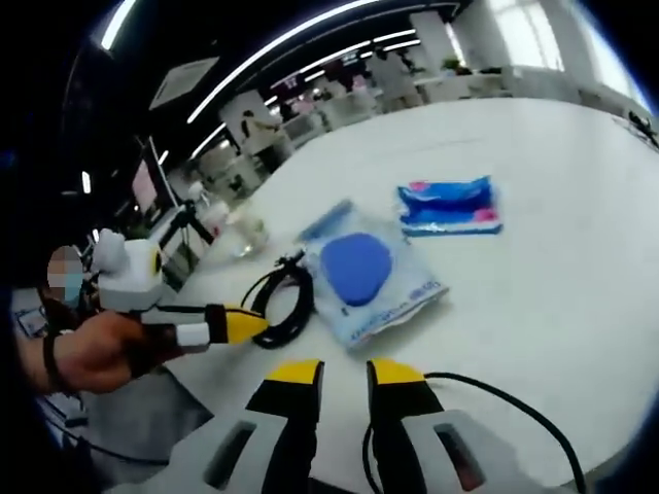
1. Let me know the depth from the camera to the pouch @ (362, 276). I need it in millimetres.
~227 millimetres
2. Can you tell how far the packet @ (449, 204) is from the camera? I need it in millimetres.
~236 millimetres
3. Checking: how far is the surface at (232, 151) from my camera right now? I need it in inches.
~144.2 inches
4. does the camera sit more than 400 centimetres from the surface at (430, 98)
no
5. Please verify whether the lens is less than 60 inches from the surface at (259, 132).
no
